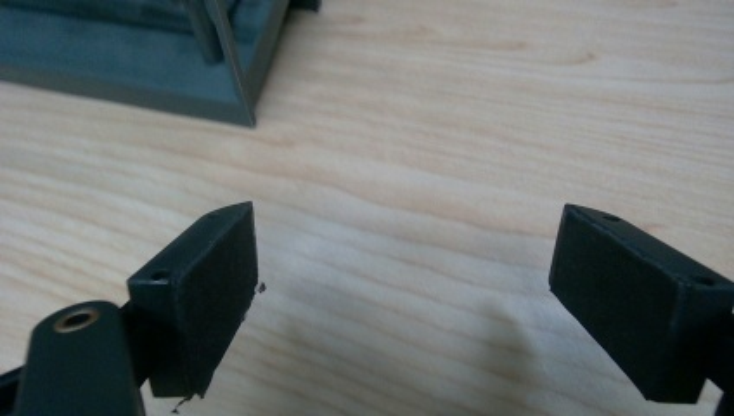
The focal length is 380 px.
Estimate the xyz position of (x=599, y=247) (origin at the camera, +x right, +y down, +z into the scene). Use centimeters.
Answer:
(4.9, 0.8, 7.8)

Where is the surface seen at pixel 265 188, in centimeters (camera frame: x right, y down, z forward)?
(-3.7, -0.8, 14.0)

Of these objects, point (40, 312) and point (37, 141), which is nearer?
point (40, 312)

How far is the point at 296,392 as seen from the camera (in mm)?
103

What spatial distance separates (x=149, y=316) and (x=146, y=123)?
4.88 inches

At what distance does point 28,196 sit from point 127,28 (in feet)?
0.263

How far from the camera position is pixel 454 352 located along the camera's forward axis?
0.358 ft

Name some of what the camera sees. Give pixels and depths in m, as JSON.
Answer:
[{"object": "basket", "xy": [215, 59], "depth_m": 0.150}]

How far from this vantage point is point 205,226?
0.079m

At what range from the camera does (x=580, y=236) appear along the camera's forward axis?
0.083 m

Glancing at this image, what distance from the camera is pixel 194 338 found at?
0.067 m

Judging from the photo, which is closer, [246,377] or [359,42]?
[246,377]

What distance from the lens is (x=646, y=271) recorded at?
0.067 meters

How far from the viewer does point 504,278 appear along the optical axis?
0.122 m

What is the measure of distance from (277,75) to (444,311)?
0.424 ft

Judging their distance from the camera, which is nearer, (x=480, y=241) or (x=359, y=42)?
(x=480, y=241)

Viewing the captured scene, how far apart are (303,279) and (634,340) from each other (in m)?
0.087

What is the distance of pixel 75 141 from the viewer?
15.3 cm
